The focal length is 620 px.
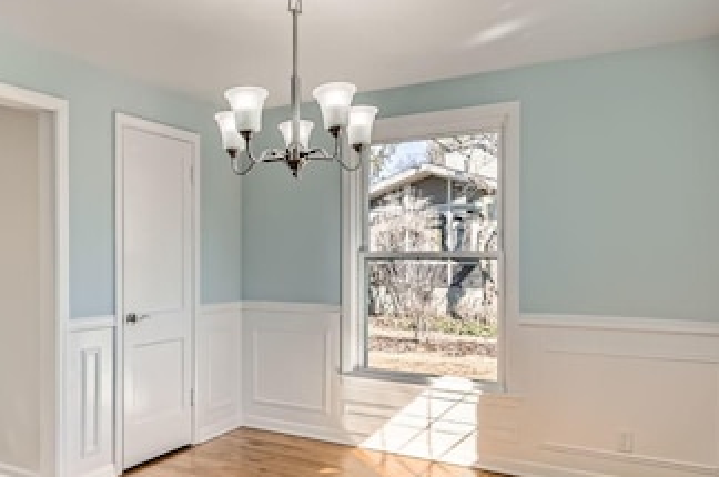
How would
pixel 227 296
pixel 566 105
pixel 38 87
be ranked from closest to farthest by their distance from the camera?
1. pixel 38 87
2. pixel 566 105
3. pixel 227 296

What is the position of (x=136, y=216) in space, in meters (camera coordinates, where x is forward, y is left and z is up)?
(3.90, 1.46, 0.14)

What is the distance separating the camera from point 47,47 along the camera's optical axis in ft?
10.8

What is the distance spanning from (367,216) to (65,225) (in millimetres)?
2052

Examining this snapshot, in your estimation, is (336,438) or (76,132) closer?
(76,132)

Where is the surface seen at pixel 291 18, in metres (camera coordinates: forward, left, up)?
(3.12, 0.35, 1.07)

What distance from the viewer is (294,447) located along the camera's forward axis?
14.2ft

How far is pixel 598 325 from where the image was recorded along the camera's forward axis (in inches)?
148

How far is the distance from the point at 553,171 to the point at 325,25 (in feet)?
5.43

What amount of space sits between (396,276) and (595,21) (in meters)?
1.95

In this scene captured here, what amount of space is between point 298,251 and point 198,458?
5.37ft

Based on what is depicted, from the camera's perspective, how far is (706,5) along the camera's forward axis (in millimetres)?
3180

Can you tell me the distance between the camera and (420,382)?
4202 millimetres

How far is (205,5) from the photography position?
9.42 feet

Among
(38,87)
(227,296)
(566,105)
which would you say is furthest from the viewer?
(227,296)

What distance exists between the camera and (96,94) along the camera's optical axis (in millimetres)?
3620

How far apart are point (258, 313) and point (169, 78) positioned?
1.86 metres

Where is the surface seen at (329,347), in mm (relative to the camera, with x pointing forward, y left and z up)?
(4508, 242, -800)

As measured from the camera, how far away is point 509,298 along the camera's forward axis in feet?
13.1

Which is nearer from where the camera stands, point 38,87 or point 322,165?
point 38,87

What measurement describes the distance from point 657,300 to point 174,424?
310cm

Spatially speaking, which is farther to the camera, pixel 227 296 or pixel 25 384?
pixel 227 296

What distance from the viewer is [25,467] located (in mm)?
3394
